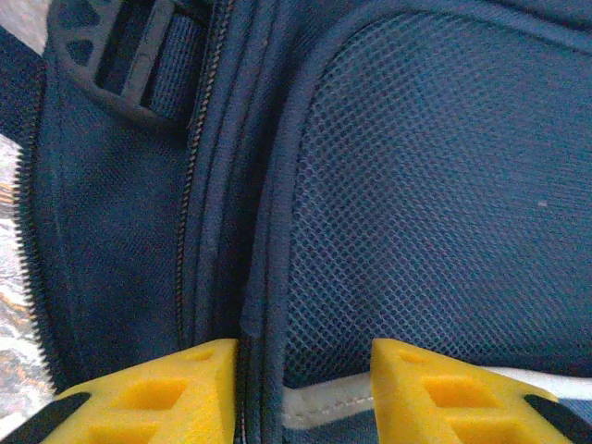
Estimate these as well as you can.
Fingertips to the black plastic buckle located at (x=112, y=54): how far, in cm? Around 9.6 centimeters, I'd say.
Approach-axis distance from fingertips to the zipper located at (x=196, y=185), please. Answer in cm. About 2.0 centimeters.
wrist cam: the zipper located at (x=196, y=185) above or below the jaws' center line, how far
Answer in cm. I'd say 3.9 centimeters up.
Find the left/right offset of the zipper located at (x=196, y=185) relative to the tips of the gripper. Answer in cm. That's 2.7 centimeters left.
